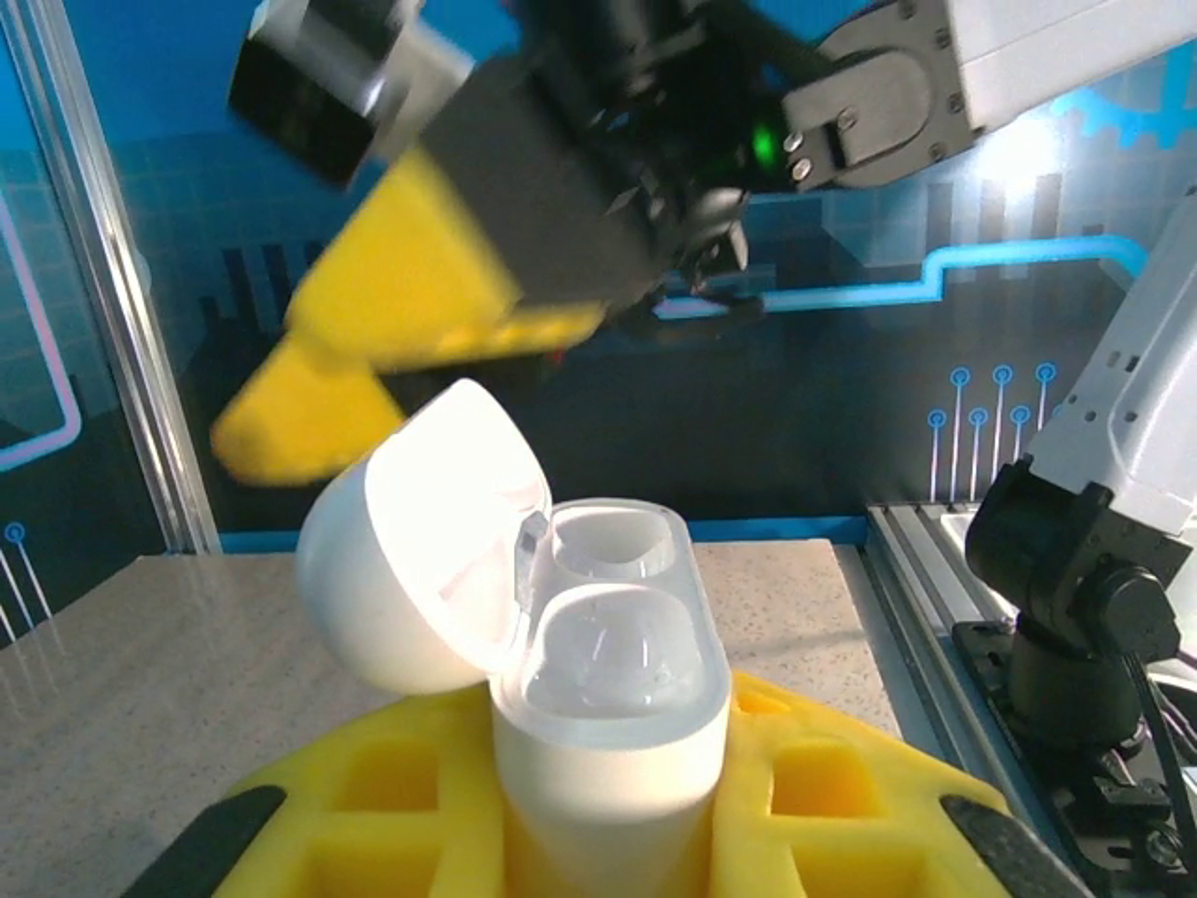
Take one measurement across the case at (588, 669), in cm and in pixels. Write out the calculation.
Physical span ≈ 4.2 cm
Edges: (372, 453), (711, 792)
Apparent span = √((711 − 372)² + (792 − 453)²) = 479 px
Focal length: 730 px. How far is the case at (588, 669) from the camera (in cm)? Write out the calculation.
Distance = focal length × physical span / apparent span = 730 × 4.2 / 479 = 6.4 cm
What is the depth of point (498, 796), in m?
0.06
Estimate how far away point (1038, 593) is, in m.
0.35
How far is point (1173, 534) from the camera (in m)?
0.34
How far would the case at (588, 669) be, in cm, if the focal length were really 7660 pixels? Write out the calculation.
Distance = focal length × physical span / apparent span = 7660 × 4.2 / 479 = 67.2 cm
